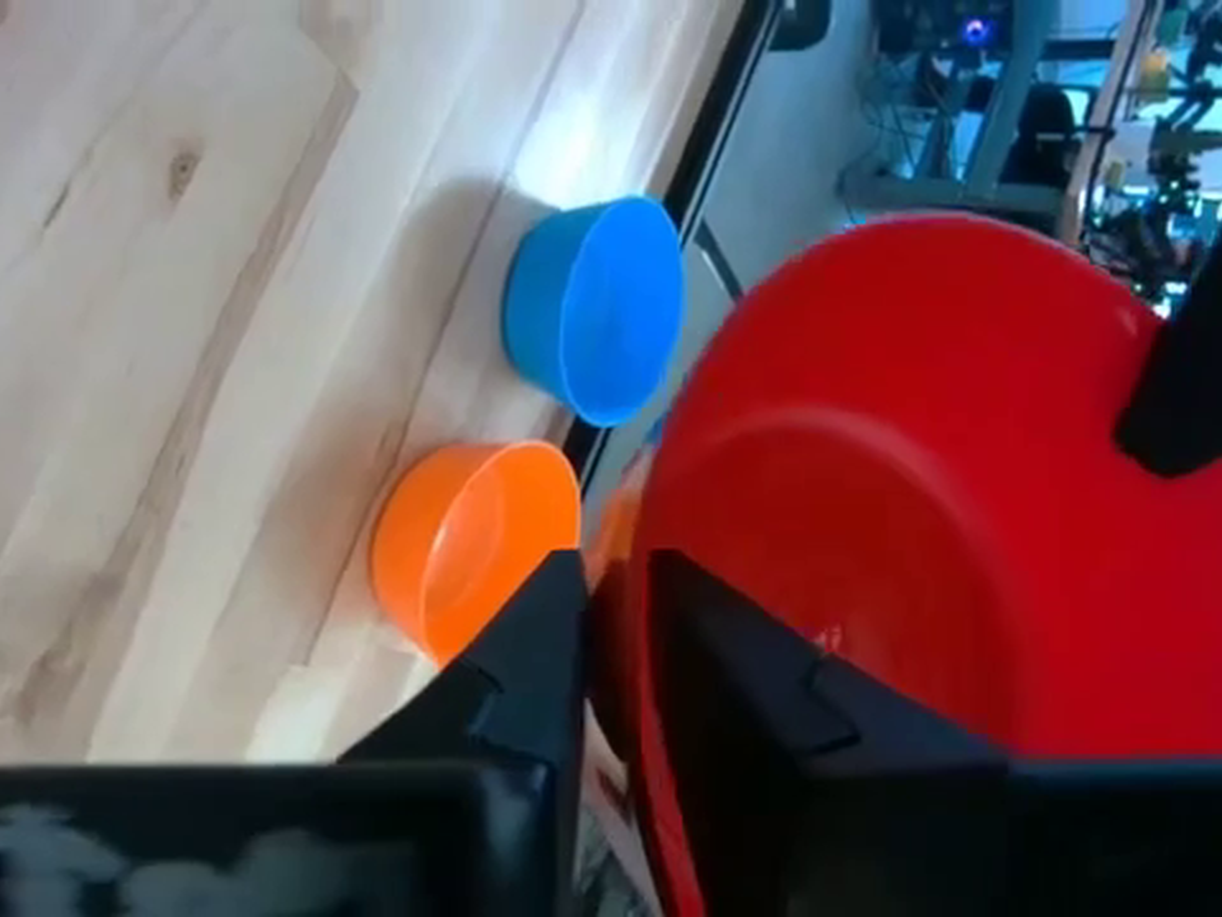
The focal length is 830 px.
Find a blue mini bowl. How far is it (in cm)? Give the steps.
Location: (591, 373)
Edge pixels: (593, 207), (593, 421)
Apparent size = 421 - 207 = 214 px
Actual size ≈ 10.9 cm
Depth = focal length × actual size / apparent size = 830 × 10.9 / 214 = 42.3 cm
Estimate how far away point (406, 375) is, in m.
0.377
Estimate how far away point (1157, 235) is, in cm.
306.5
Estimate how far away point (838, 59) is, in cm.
307.9
